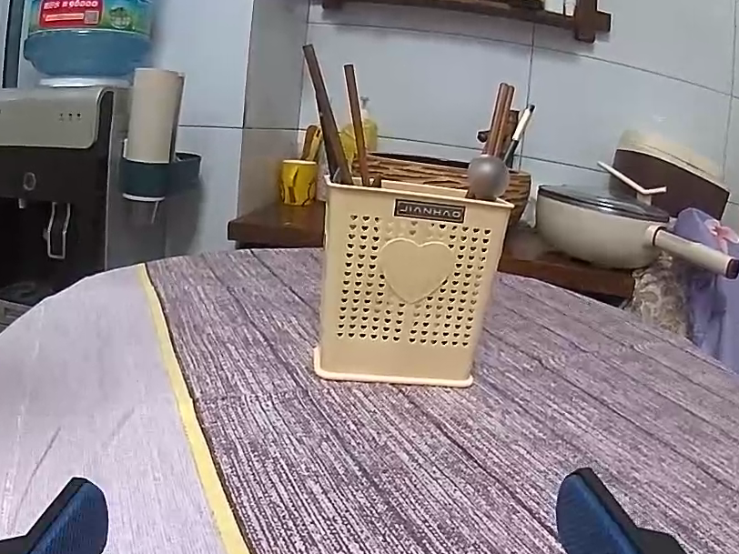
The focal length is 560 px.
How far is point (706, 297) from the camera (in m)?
0.849
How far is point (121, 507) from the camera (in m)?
0.269
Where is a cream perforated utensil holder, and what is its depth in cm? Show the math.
Position in the image: (411, 255)
Endpoints: (323, 276), (491, 290)
Size in pixels = sqrt((491 - 323)^2 + (290 - 276)^2) = 169 px
Actual size: about 13.2 cm
Distance from the camera = focal length * actual size / size in pixels = 560 * 13.2 / 169 = 43.7 cm
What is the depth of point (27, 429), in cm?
32.0
